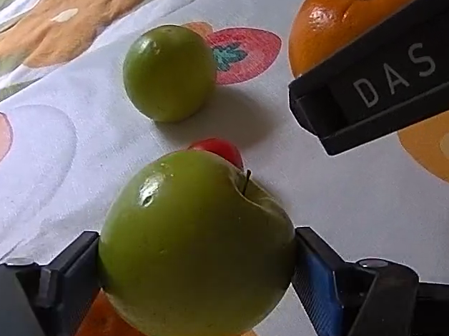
Suppose the frame were flipped horizontally; would the small orange near 107,333 then be leftward of the green apple?
Answer: no
If the printed cloth near 350,197 were shoved to the right across the picture, would it head toward the middle or the edge?
Answer: the edge
Suppose a laser rangefinder on the camera measures both. Which reflection returns later, the small orange near 107,333 or the green apple?
Answer: the small orange
Suppose the small orange near 107,333 and the green apple were shifted, keeping their distances from the camera, so it looked straight through both. Which would be at the back, the green apple or the small orange near 107,333?
Answer: the small orange
Which side of the small orange near 107,333 do I nudge, right or left, so it ends up farther from the middle of the image?
Answer: right
